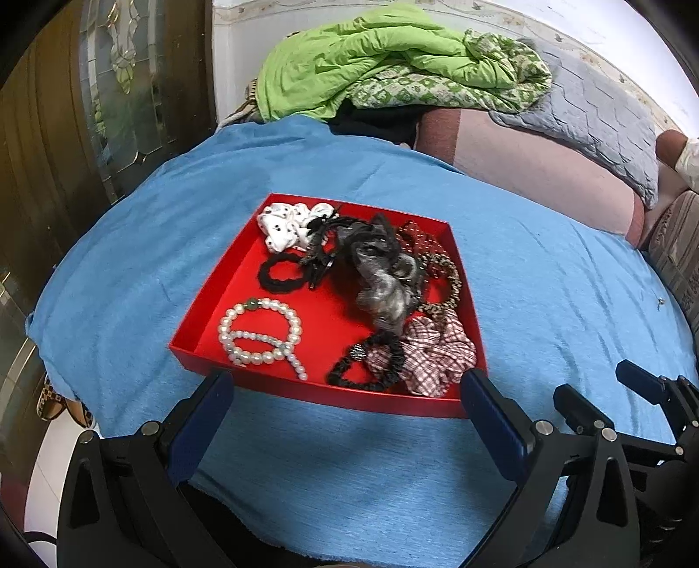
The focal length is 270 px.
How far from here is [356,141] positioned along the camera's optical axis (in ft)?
1.884

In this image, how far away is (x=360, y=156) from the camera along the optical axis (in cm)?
52.7

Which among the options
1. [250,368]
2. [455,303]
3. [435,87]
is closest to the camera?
[250,368]

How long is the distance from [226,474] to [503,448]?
17.4 centimetres

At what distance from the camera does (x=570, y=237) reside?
42.4 cm

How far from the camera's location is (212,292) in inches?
8.55

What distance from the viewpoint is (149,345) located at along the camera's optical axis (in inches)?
7.68

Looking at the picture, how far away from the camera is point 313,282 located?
9.90 inches

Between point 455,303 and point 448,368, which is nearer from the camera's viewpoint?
point 448,368

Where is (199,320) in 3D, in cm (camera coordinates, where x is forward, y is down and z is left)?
(19.8, 2.4, 12.3)

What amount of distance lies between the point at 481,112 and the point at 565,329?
57.1 cm

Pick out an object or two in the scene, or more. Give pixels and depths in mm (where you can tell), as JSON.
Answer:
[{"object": "pearl bracelet", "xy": [262, 332]}, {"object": "black hair tie", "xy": [284, 273]}, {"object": "pink blanket", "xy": [524, 166], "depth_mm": 516}, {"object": "glazed wooden door", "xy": [109, 109]}, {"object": "grey scrunchie", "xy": [385, 280], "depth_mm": 192}, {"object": "plaid scrunchie", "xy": [433, 354], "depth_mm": 183}]

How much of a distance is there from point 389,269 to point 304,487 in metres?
0.171

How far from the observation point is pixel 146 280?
0.243 meters

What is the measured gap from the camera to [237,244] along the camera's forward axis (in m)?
0.253

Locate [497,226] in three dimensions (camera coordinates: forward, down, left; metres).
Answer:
(0.398, -0.111, -0.256)

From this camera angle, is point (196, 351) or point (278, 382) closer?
point (278, 382)

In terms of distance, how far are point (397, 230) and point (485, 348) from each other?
0.160 metres
